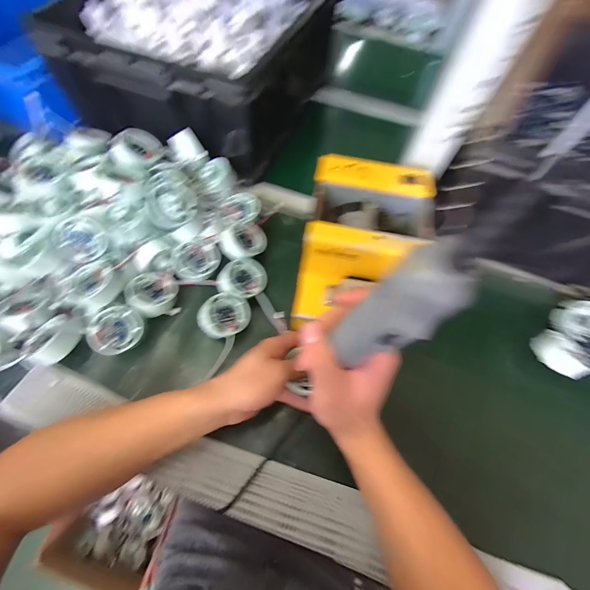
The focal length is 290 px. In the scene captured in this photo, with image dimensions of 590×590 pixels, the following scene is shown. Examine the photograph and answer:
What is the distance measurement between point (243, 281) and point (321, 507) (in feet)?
0.907

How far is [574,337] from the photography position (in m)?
0.380

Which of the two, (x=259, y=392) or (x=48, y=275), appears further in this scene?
(x=48, y=275)

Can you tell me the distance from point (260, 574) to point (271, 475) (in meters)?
0.201

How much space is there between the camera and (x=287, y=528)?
29.3 centimetres

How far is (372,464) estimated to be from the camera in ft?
0.771

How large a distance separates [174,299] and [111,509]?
66.1 centimetres

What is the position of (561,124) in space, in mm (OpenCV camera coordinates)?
(246, -158, 265)

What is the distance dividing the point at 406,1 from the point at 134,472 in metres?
1.337

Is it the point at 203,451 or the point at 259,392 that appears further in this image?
the point at 203,451

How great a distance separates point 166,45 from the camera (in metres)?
0.422

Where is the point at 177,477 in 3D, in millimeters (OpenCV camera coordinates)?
(-123, 191, 299)

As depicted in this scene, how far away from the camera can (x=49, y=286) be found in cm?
37.9

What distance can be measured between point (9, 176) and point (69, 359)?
305 millimetres

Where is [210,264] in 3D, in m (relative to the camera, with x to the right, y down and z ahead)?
(-0.118, -0.043, 0.401)

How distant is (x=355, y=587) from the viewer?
0.417 metres

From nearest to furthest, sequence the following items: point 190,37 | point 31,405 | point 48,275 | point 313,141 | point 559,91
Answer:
point 559,91 < point 31,405 < point 48,275 < point 190,37 < point 313,141

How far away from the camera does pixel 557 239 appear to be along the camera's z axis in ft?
1.091

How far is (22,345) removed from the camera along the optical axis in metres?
0.332

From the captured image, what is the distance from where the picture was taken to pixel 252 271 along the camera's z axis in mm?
401

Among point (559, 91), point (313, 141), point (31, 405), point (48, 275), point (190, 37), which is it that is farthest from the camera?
point (313, 141)

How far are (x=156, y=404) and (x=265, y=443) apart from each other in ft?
0.427

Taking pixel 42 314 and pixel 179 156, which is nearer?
pixel 42 314
